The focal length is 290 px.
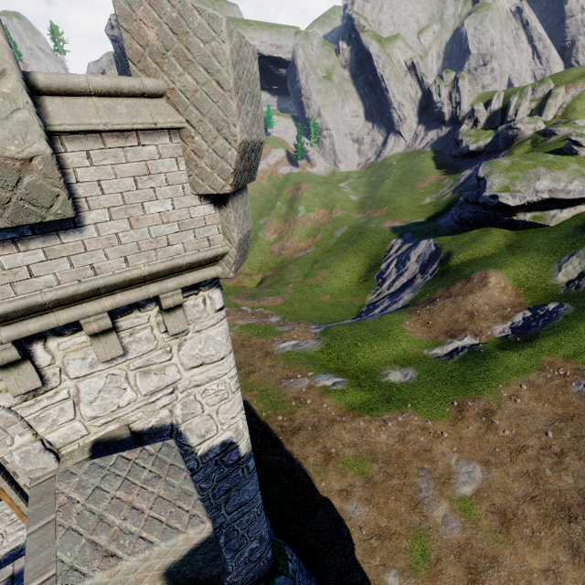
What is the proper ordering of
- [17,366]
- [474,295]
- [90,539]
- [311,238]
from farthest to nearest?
[311,238]
[474,295]
[17,366]
[90,539]

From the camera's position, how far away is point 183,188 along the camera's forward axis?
12.7 ft

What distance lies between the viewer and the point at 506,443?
1592 cm

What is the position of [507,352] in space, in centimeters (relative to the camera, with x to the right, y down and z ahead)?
(1525, 424, 2072)

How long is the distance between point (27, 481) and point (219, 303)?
176 inches

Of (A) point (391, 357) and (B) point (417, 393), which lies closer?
(B) point (417, 393)

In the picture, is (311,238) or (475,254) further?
(311,238)

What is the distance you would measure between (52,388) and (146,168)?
11.1ft

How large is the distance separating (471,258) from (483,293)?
705 cm

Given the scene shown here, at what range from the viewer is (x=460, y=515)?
13.6 meters

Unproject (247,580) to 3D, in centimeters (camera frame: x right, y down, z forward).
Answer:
(-146, 931, 945)

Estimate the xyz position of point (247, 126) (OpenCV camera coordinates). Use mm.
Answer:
(-586, -2150, 3791)

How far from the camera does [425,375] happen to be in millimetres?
21625

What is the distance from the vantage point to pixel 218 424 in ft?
20.9

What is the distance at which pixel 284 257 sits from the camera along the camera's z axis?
194 ft

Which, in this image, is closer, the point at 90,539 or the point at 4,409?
the point at 90,539

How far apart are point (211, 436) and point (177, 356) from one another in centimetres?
231

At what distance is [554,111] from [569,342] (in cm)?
5514

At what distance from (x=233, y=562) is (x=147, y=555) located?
793 centimetres

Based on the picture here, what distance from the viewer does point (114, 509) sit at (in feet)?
10.1

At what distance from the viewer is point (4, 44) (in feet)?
7.42

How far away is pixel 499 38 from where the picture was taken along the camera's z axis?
261 feet

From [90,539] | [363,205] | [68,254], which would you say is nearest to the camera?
[90,539]
